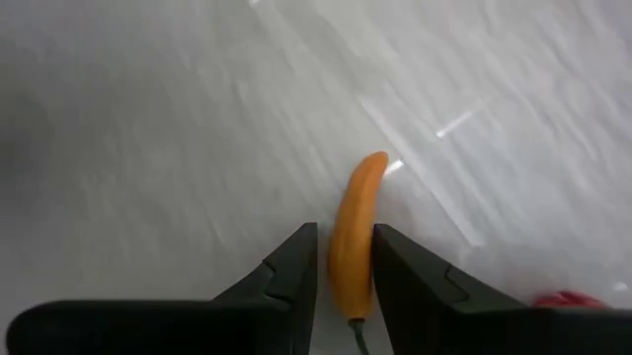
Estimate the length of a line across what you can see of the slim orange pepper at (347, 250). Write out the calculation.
Physical span ≈ 1.3 cm
Endpoints: (329, 249), (370, 253)
Span in the image = √((370 − 329)² + (253 − 249)²) = 41 px
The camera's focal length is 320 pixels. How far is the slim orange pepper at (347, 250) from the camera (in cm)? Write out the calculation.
Distance = focal length × physical span ÷ span in the image = 320 × 1.3 ÷ 41 = 10.1 cm
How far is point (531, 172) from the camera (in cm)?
10.1
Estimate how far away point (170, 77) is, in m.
0.124
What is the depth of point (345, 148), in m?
0.110
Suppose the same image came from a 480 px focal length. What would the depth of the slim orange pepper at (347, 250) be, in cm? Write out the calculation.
Distance = focal length × physical span ÷ span in the image = 480 × 1.3 ÷ 41 = 15.2 cm
